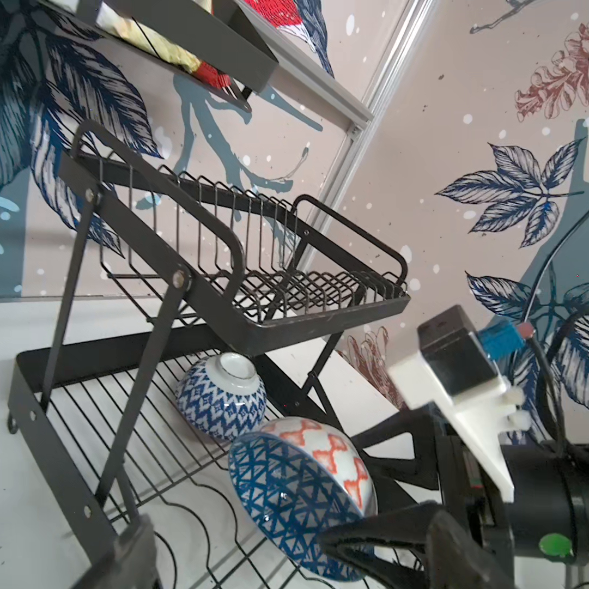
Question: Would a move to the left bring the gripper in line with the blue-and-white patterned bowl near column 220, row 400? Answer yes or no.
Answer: yes

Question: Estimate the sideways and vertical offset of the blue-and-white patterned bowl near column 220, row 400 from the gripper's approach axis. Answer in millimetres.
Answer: left: 76 mm, down: 174 mm

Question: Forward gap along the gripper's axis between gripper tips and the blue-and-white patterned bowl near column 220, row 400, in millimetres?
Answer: 268 mm

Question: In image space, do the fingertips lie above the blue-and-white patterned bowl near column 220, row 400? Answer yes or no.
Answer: no

